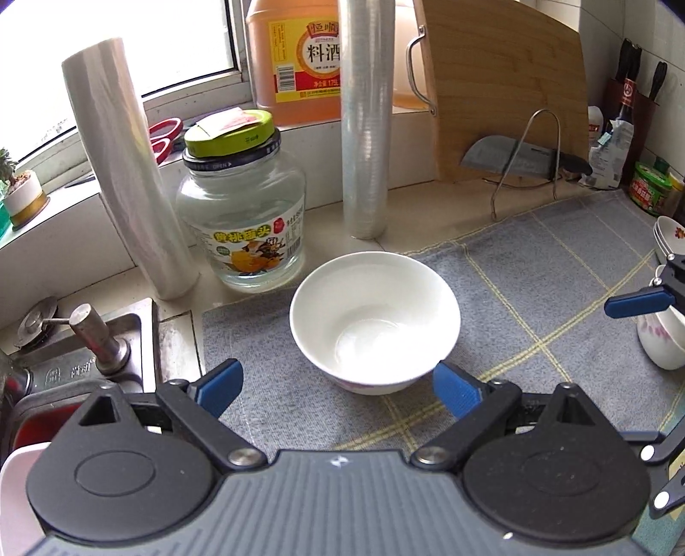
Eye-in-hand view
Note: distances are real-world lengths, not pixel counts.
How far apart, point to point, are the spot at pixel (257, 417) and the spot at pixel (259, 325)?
Approximately 0.083 metres
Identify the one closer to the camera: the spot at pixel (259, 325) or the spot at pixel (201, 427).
The spot at pixel (201, 427)
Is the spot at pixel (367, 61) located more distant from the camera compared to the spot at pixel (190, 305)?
No
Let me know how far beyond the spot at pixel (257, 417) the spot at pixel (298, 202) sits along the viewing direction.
Approximately 0.048 metres
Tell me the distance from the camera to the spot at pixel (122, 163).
Approximately 0.191 metres
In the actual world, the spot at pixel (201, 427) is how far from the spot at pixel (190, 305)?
Approximately 0.241 metres
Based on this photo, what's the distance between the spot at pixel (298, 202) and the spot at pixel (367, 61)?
Approximately 0.134 metres
